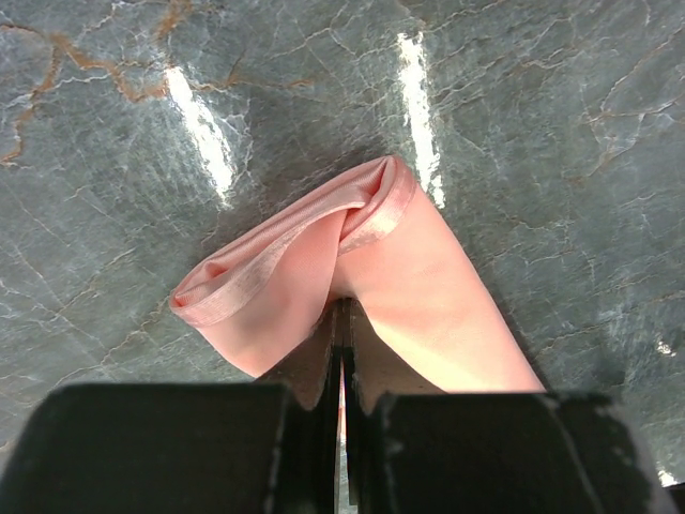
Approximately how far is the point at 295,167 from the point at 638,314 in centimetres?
15.9

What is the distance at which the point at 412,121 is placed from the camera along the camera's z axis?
125mm

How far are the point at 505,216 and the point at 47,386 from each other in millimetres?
183

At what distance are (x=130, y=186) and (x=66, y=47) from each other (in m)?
0.038

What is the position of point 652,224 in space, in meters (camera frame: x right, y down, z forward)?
(0.113, -0.013, 0.155)

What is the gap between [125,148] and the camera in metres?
0.119

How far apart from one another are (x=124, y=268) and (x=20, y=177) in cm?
3.8

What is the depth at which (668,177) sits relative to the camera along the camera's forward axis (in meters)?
0.145

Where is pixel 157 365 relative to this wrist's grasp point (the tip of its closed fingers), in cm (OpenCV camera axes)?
(-7.2, 2.3, 1.3)

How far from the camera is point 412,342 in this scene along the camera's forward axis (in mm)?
155

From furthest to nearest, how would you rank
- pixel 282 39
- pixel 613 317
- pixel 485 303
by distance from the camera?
pixel 613 317
pixel 485 303
pixel 282 39

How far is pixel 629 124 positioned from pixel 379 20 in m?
0.088

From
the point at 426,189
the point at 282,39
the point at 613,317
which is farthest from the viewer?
the point at 613,317

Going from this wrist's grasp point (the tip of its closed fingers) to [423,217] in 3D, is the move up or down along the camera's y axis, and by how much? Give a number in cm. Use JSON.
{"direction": "up", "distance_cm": 3.1}

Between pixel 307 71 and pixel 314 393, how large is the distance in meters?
0.085

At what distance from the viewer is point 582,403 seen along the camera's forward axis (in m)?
0.034

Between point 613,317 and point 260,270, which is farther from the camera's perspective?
point 613,317

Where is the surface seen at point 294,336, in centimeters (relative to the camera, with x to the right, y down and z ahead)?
(-1.8, 2.6, 13.9)

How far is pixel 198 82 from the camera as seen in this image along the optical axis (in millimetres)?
112

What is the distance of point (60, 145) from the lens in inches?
4.57

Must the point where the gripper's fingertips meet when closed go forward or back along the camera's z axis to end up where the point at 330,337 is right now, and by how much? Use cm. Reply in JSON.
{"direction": "back", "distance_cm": 4.0}

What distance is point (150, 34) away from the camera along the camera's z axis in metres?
0.105

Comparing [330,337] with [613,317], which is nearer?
[330,337]

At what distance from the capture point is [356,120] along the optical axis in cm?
12.3

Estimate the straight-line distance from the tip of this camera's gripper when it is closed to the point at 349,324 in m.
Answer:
0.028

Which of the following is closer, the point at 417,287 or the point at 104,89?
the point at 104,89

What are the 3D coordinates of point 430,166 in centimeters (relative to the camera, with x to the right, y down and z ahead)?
(2.6, -2.9, 13.3)
